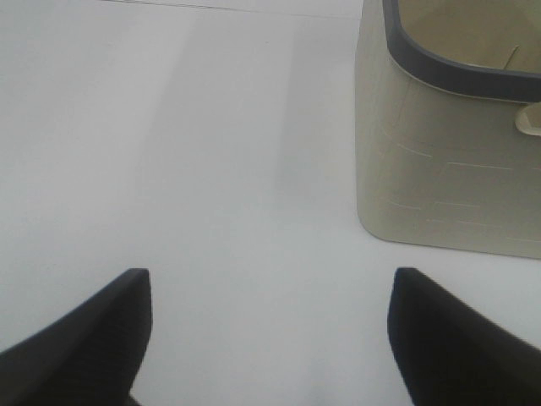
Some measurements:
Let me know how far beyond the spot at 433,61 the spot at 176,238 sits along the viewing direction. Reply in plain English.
Around 6 inches, I think.
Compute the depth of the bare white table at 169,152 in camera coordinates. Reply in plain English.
The bare white table at 169,152 sits about 18 inches away.
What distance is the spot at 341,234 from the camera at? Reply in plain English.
I'd estimate 16 inches.
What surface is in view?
It is a plain, smooth white surface, like a tabletop.
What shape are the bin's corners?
Smoothly rounded
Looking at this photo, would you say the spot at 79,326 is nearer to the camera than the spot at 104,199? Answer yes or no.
yes
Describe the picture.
A beige or olive-grey container with a dark rim stands at the upper right of a mostly empty white surface, with two dark gripper fingers at the bottom.
